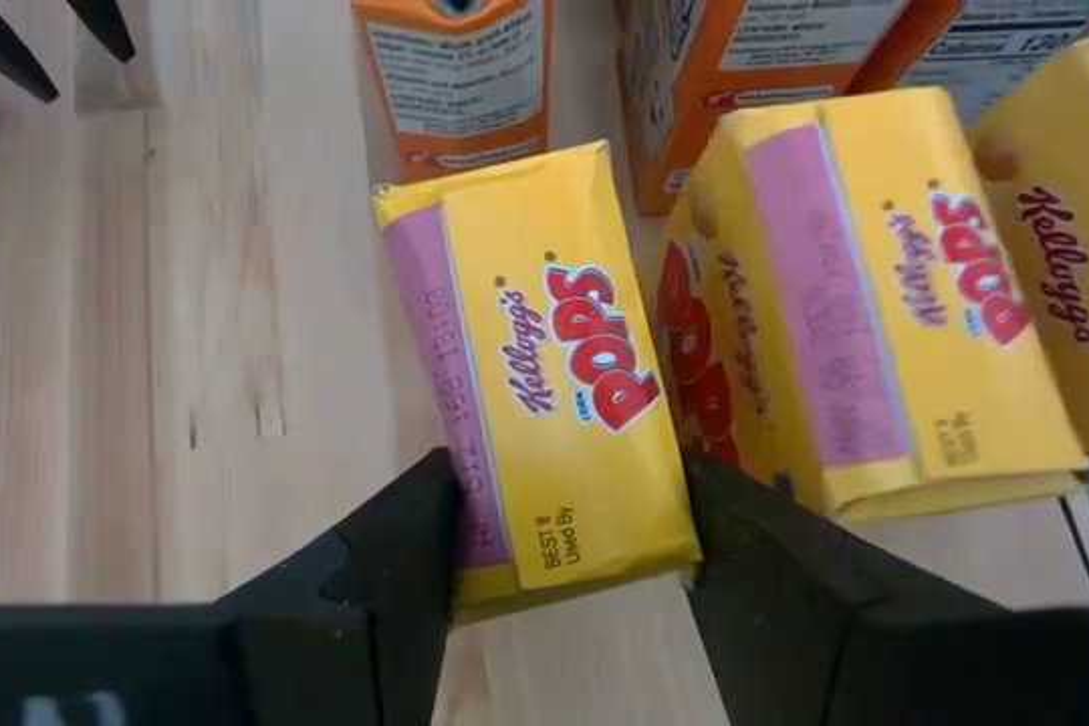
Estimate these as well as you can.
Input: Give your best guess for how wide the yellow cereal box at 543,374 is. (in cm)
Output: 3.3
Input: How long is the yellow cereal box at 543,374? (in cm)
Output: 6.3
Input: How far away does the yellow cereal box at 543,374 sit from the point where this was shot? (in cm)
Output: 9.4
